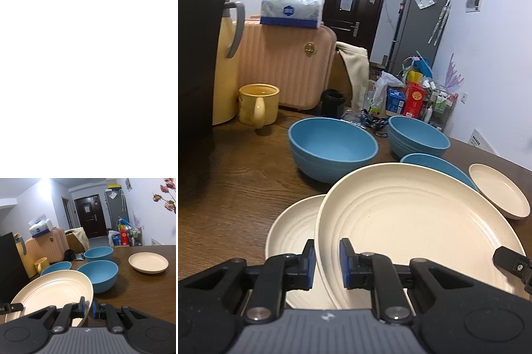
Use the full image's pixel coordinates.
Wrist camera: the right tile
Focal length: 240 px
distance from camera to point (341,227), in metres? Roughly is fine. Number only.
0.18
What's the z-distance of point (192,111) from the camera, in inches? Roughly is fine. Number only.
13
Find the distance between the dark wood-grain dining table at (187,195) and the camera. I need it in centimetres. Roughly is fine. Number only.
29
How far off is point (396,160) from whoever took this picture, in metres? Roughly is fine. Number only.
0.53
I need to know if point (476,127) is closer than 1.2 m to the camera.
No.
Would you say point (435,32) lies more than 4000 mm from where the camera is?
No.
